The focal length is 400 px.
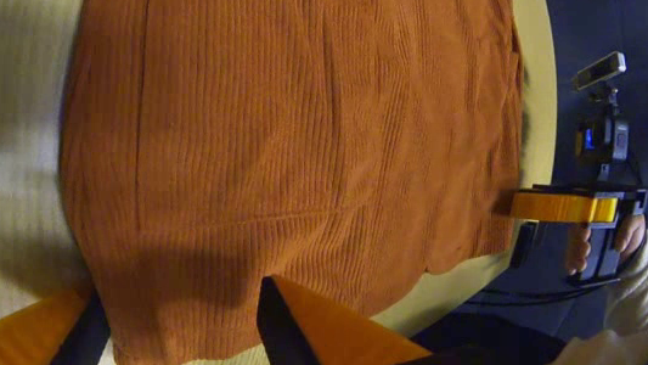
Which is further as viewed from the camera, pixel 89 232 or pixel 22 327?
pixel 89 232

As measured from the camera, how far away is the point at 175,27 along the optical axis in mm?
113

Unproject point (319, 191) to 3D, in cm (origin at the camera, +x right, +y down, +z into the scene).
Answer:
(-0.2, 0.5, 17.2)

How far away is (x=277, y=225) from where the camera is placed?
0.159 m

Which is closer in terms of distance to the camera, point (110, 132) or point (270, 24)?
point (110, 132)

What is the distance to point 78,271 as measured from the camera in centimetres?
11.7

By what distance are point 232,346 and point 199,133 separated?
112 millimetres

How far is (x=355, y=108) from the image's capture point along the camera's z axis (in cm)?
17.8

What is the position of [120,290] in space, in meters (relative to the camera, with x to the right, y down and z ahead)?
(-0.070, 0.047, 0.123)

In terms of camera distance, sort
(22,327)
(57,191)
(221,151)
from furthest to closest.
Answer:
(221,151) → (57,191) → (22,327)

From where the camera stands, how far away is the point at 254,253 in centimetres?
15.3

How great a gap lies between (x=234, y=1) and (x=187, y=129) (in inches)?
2.25

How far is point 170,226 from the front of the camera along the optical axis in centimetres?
12.9

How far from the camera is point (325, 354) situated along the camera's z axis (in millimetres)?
97

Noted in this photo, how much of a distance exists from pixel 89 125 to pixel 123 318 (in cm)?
8.4

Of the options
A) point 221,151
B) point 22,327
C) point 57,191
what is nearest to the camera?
point 22,327

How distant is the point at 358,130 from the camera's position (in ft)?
0.594

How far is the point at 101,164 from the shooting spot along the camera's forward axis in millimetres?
109

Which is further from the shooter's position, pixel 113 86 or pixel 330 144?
pixel 330 144

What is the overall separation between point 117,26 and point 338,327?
0.129m

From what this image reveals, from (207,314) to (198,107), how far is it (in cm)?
9.6

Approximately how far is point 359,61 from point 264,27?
0.183ft

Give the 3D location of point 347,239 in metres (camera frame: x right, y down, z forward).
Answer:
(0.013, 0.033, 0.199)
